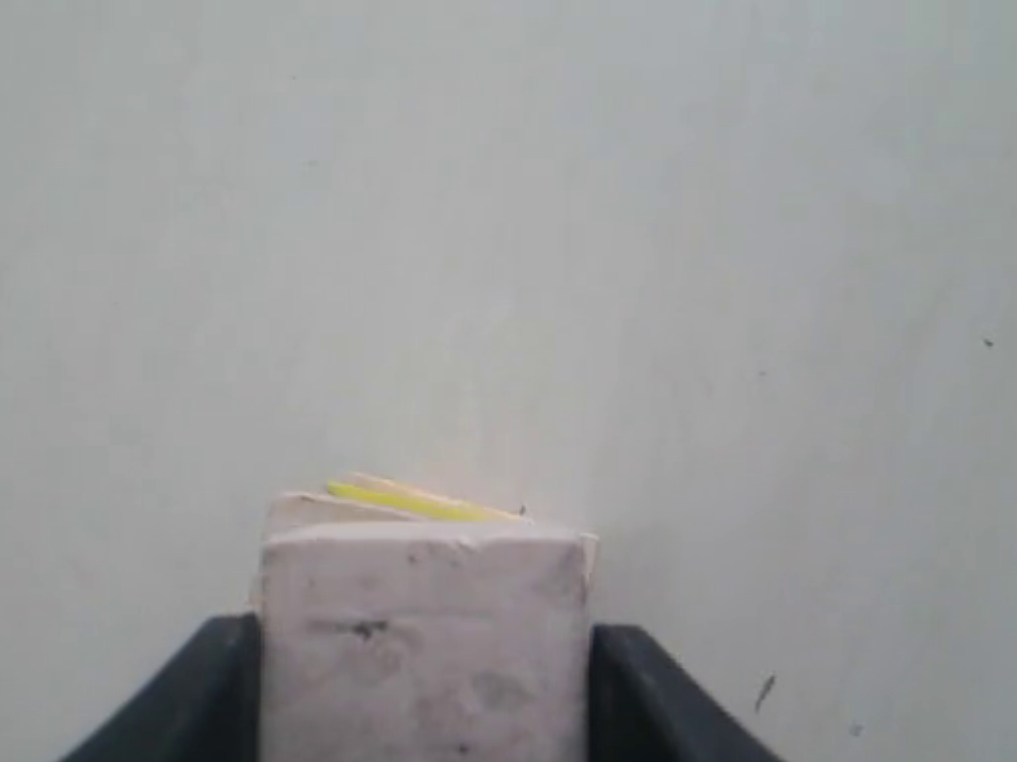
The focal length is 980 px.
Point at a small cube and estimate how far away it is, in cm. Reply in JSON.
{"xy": [424, 685], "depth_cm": 9.8}
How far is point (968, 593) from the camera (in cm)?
34.5
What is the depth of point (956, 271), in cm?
35.9
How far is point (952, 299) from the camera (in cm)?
35.8
